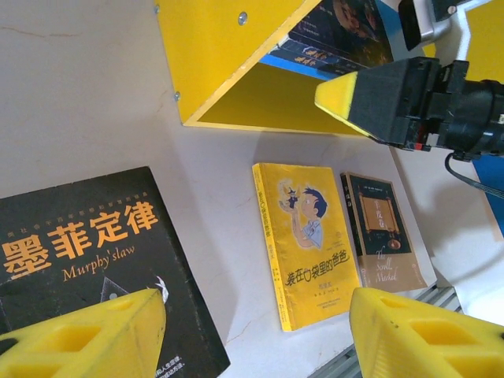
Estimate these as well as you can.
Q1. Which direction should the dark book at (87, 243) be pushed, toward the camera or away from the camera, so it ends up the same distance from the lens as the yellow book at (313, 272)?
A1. away from the camera

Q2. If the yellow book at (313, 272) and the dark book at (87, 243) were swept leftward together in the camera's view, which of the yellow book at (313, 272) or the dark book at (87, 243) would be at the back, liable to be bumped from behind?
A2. the yellow book

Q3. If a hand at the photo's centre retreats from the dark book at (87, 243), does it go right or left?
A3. right

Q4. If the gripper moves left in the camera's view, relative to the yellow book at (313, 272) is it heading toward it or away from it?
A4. away from it

